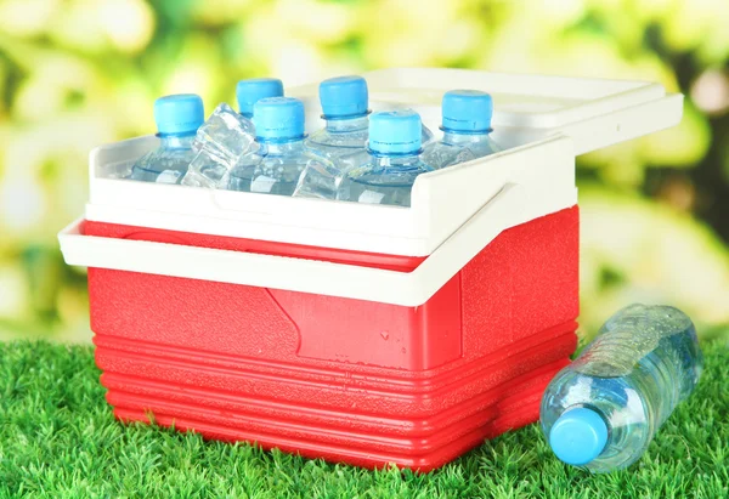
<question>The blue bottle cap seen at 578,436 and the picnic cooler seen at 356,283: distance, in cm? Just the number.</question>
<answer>13.6</answer>
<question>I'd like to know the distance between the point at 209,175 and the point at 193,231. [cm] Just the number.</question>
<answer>4.5</answer>
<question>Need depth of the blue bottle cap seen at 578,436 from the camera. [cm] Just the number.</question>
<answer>96.4</answer>
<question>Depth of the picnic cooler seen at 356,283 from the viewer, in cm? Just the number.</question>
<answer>97.7</answer>
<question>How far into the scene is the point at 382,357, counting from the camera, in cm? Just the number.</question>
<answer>99.5</answer>
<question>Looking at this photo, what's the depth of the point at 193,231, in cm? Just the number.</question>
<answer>104.0</answer>
